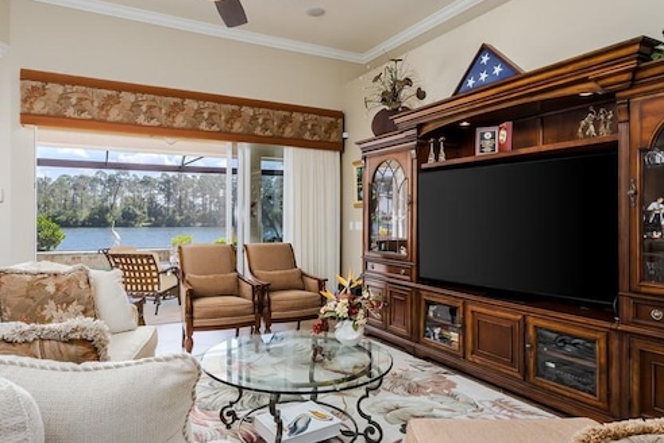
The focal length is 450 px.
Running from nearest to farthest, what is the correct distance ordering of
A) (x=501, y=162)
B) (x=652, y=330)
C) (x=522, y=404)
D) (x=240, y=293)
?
(x=652, y=330), (x=522, y=404), (x=501, y=162), (x=240, y=293)

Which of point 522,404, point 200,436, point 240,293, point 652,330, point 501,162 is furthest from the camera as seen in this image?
point 240,293

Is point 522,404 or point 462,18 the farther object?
point 462,18

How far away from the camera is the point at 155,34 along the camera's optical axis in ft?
15.7

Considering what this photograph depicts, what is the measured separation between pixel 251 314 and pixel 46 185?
6148mm

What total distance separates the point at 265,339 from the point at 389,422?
0.95 m

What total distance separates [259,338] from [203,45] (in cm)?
357

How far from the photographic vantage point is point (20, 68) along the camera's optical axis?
4178 millimetres

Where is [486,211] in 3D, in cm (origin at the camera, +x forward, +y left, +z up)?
(352, -117, 7)

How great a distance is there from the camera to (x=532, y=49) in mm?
3800

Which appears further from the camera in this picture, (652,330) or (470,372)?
(470,372)

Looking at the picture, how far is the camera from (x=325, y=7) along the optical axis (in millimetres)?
4600

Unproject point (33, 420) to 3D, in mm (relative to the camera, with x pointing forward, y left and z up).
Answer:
(719, 511, -340)

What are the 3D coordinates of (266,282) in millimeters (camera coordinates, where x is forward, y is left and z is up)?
(4516, 672, -630)

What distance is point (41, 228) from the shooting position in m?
7.73

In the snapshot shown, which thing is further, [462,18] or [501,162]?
[462,18]

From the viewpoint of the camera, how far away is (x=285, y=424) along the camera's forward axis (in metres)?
2.28

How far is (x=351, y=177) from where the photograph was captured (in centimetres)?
582

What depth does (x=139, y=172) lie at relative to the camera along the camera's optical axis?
8838mm

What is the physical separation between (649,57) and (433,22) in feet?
8.54

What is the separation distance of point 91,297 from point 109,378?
6.85ft

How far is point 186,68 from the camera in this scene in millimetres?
4946

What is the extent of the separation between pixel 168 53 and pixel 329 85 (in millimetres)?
2004
